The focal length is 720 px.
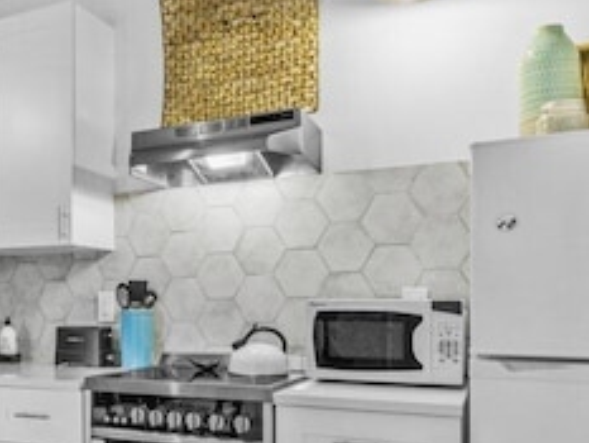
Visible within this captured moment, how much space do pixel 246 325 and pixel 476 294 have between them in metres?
1.11

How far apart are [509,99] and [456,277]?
23.9 inches

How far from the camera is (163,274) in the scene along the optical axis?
2.93 meters

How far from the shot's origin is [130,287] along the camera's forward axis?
2.85 meters

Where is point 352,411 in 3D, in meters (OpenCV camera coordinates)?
(0.15, 0.52, 2.02)

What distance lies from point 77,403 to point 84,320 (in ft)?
2.61

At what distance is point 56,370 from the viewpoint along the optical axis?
259 centimetres

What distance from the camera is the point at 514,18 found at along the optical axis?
8.96 ft

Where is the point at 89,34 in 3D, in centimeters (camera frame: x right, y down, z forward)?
(-84, -76, 293)

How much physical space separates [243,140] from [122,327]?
91 cm

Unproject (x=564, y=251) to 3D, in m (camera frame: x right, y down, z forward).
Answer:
(0.58, 0.08, 1.85)

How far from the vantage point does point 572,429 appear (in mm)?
1789

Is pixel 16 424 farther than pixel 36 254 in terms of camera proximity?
No

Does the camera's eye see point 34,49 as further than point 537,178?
Yes

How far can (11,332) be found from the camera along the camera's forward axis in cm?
295

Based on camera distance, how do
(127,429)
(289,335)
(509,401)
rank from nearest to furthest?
(509,401), (127,429), (289,335)

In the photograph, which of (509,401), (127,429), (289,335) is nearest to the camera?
(509,401)

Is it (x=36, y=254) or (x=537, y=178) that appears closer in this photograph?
(x=537, y=178)

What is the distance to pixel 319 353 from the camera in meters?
2.32

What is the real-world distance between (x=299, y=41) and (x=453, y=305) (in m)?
1.21

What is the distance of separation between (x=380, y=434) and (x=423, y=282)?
0.77 meters

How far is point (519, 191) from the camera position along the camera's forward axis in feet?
6.24

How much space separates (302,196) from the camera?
2.83 metres
